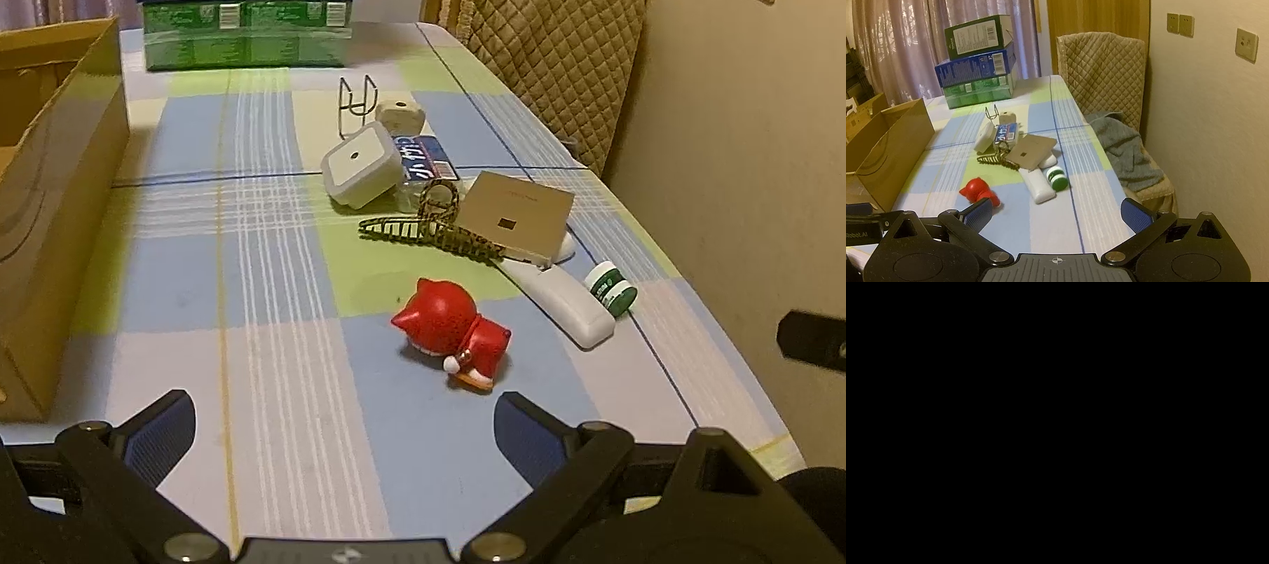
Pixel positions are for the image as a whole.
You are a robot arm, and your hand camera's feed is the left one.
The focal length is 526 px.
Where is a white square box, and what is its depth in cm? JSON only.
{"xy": [360, 167], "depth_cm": 40.8}
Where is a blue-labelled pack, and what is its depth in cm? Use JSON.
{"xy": [426, 160], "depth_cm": 43.9}
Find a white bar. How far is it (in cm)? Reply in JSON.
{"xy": [565, 299], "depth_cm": 34.5}
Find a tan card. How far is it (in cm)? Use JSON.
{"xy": [518, 212], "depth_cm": 40.3}
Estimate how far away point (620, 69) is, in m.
0.878
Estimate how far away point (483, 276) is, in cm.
38.3
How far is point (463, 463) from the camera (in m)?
0.268
